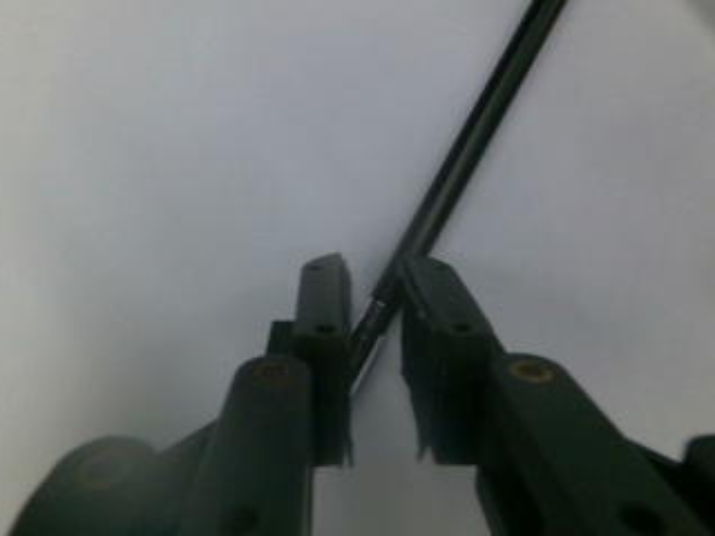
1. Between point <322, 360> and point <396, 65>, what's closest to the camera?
point <322, 360>
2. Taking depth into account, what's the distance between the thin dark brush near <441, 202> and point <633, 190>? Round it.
about 4 centimeters
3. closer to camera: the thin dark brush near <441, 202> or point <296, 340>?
point <296, 340>
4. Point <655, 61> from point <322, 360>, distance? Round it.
about 11 centimeters
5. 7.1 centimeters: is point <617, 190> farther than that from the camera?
yes
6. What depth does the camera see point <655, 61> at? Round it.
about 12 centimeters
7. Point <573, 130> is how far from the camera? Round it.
about 12 centimeters
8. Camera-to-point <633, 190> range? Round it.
about 11 centimeters
